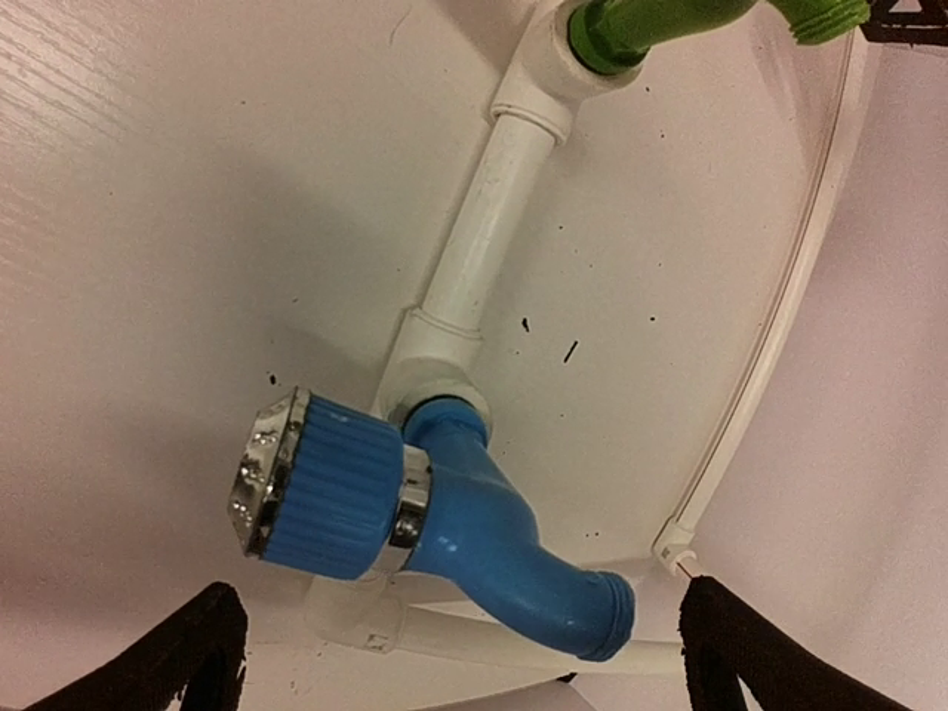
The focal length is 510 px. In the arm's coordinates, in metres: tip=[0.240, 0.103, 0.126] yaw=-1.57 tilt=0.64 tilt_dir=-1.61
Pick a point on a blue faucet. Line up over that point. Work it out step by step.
Blue faucet: pixel (431, 519)
Where the gripper would land: (449, 585)
Gap right in the image ≈ 0.001 m
Gap up in the image ≈ 0.014 m
Image right, in the arm's axes = (cos(yaw), sin(yaw)) = (cos(-1.57), sin(-1.57)) = (0.001, -1.000)
Image up, in the arm's axes = (-sin(yaw), cos(yaw)) = (1.000, 0.001)
Move = gap right × image right + gap up × image up = 0.001 × (0.001, -1.000) + 0.014 × (1.000, 0.001) = (0.014, -0.001) m
Target = tip + move = (0.240, 0.103) + (0.014, -0.001) = (0.254, 0.102) m
Distance to move = √(0.014² + (-0.001)²) = 0.014 m
Already lined up (within 0.02 m)? 0.014 < 0.02, so yes
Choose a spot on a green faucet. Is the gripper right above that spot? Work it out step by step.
Green faucet: pixel (652, 30)
Where the gripper would land: (449, 585)
Gap right in the image ≈ 0.097 m
Gap up in the image ≈ 0.116 m
Image right, in the arm's axes = (cos(yaw), sin(yaw)) = (cos(-1.57), sin(-1.57)) = (0.001, -1.000)
Image up, in the arm's axes = (-sin(yaw), cos(yaw)) = (1.000, 0.001)
Move = gap right × image right + gap up × image up = 0.097 × (0.001, -1.000) + 0.116 × (1.000, 0.001) = (0.116, -0.097) m
Target = tip + move = (0.240, 0.103) + (0.116, -0.097) = (0.356, 0.006) m
Distance to move = √(0.116² + (-0.097)²) = 0.151 m
Lined up (within 0.02 m)? 0.151 ≥ 0.02, so no
